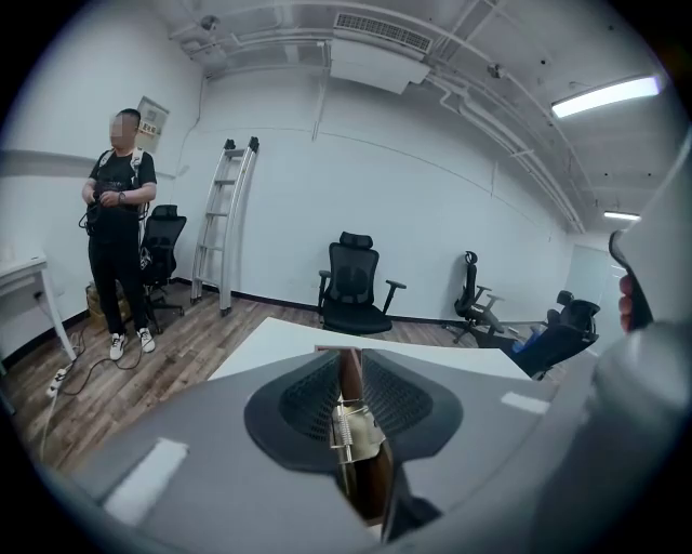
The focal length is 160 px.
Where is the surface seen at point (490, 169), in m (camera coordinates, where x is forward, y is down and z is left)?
(6.745, -6.273, -7.718)

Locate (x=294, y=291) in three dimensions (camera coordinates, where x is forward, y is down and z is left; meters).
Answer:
(7.391, 0.588, 2.807)

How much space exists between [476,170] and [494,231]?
3.594m

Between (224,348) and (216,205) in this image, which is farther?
(216,205)

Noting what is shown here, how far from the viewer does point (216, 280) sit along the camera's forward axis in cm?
636.7

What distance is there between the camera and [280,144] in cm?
564.2

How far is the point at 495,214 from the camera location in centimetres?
746.4

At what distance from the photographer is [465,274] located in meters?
8.147

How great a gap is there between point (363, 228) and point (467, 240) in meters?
5.659

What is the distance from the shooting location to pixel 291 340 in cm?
158.9

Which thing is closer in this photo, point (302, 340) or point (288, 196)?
point (302, 340)

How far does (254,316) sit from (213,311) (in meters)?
1.785

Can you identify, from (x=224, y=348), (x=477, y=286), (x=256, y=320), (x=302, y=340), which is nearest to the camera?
(x=302, y=340)

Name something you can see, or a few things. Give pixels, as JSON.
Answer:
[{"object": "container", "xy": [350, 373]}]

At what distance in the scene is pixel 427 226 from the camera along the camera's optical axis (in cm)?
729.6

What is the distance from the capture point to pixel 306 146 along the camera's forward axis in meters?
5.809

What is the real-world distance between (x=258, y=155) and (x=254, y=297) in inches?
255.96

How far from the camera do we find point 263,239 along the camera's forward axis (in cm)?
665.8
